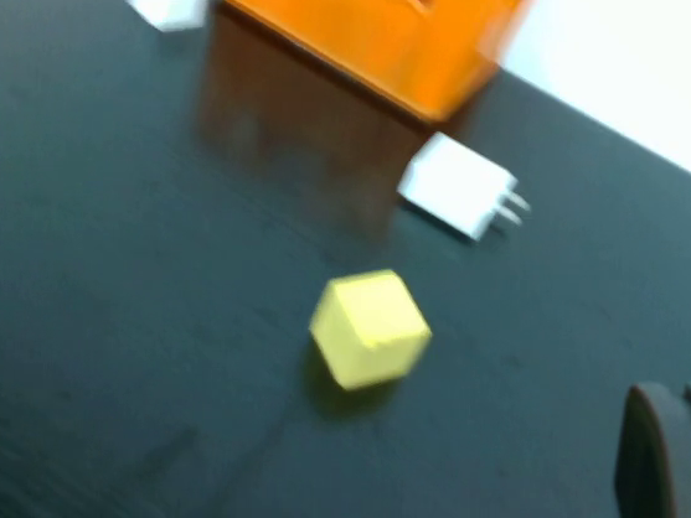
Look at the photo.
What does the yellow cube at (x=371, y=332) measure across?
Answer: Around 4.9 cm, I'd say.
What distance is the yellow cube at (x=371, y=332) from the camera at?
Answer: The yellow cube at (x=371, y=332) sits about 32.4 cm away.
